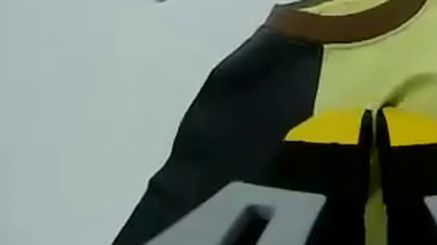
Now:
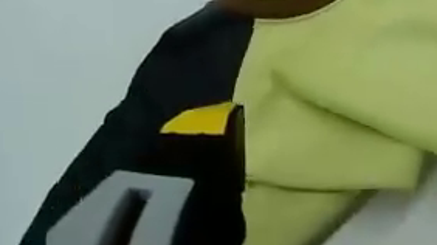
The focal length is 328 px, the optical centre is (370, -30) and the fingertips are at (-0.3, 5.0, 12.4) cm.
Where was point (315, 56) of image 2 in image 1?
[402, 84]
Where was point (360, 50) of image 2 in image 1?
out of view
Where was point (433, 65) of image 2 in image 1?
out of view
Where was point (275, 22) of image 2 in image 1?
[348, 46]
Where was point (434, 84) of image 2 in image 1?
out of view
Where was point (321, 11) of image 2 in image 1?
[402, 27]
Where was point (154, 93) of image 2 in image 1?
[208, 150]
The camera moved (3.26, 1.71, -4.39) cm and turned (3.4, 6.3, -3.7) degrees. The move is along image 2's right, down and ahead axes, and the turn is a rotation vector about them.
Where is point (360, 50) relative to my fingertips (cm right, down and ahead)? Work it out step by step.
Same point in image 1: out of view, so can't triangulate
Depth by eye ≈ 22.3 cm
Right of the camera ≈ -0.7 cm
Down from the camera ≈ 5.6 cm
Offset = (right, down, depth) - fingertips = (-0.7, 5.6, 22.3) - (-0.3, 5.0, 12.4) = (-0.4, 0.6, 9.9) cm
Between the fingers? no
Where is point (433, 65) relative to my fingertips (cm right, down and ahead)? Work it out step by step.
Same point in image 1: out of view, so can't triangulate
Depth by eye ≈ 21.9 cm
Right of the camera ≈ 4.4 cm
Down from the camera ≈ 6.7 cm
Offset = (right, down, depth) - fingertips = (4.4, 6.7, 21.9) - (-0.3, 5.0, 12.4) = (4.7, 1.7, 9.5) cm
Between the fingers? no
